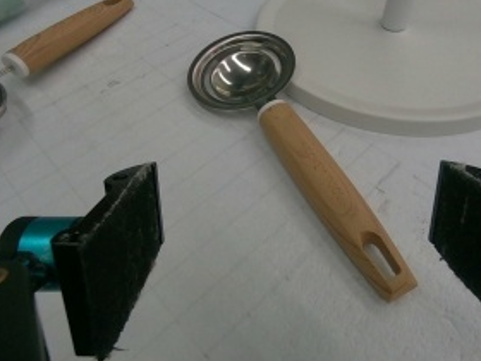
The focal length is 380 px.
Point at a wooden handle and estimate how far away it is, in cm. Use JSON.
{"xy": [327, 188], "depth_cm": 18.3}
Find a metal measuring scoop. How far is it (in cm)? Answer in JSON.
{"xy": [241, 69], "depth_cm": 25.2}
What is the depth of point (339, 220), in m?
0.175
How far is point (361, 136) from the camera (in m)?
0.225
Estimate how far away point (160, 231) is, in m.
0.105
